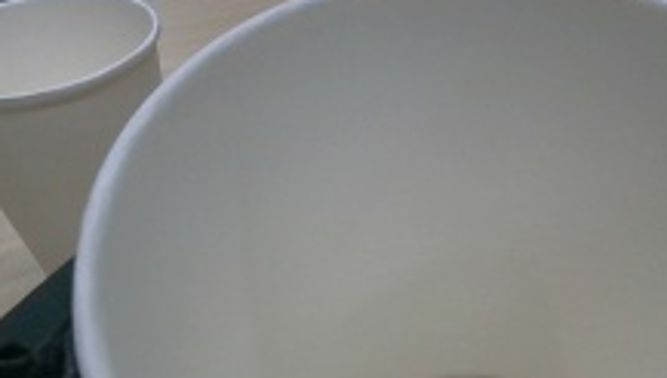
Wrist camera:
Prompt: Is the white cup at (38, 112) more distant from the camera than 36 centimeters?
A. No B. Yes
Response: A. No

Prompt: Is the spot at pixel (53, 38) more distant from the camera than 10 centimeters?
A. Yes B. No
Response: A. Yes

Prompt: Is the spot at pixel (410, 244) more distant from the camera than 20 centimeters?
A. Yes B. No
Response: B. No

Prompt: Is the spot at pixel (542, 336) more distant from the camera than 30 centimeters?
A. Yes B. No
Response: B. No

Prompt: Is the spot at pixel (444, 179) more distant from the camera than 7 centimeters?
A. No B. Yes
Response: B. Yes

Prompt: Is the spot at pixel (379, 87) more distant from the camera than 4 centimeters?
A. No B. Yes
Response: B. Yes

